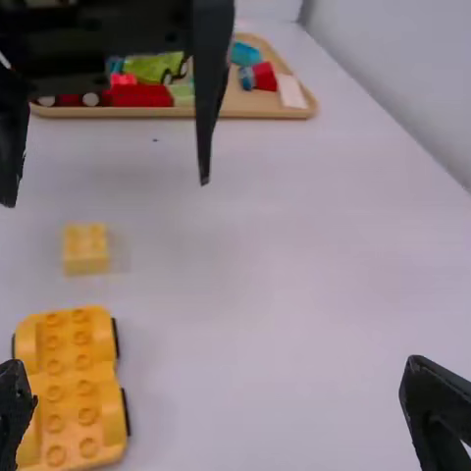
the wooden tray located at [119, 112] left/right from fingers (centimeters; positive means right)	-11
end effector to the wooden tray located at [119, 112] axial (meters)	0.39
